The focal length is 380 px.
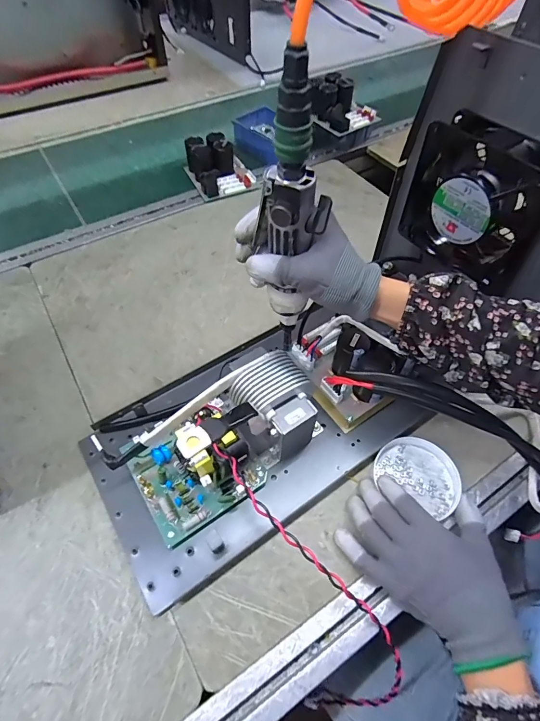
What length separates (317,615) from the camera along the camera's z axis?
0.342 metres

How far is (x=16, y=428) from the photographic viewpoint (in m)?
0.442

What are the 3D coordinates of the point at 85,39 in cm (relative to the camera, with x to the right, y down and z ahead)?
(-49.5, -86.2, 103.3)

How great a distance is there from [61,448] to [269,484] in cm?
23.5

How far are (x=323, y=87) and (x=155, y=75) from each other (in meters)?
0.525

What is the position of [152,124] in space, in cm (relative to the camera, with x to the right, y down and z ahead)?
(-26.2, -52.7, 85.8)

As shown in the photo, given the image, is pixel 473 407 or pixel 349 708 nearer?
pixel 473 407

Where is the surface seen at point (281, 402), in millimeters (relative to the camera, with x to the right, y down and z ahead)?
(12, 41, 377)

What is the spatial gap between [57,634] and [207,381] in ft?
0.879

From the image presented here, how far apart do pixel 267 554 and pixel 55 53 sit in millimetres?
1312

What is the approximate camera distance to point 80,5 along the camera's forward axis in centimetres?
97.0

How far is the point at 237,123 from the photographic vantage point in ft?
2.498

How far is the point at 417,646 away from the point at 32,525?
0.431 metres

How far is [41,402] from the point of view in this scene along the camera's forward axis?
1.509ft

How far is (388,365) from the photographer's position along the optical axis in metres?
0.399

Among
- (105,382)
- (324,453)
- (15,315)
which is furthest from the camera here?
(15,315)

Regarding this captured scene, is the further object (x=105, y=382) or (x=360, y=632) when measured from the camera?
(x=105, y=382)

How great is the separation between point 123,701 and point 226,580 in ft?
0.373

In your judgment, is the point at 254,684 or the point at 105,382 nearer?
the point at 254,684

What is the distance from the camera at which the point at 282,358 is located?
388 millimetres

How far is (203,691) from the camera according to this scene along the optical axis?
31.2 cm

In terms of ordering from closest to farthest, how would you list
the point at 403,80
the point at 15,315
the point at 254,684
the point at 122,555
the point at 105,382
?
the point at 254,684 < the point at 122,555 < the point at 105,382 < the point at 15,315 < the point at 403,80

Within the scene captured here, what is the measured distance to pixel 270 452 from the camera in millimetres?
413
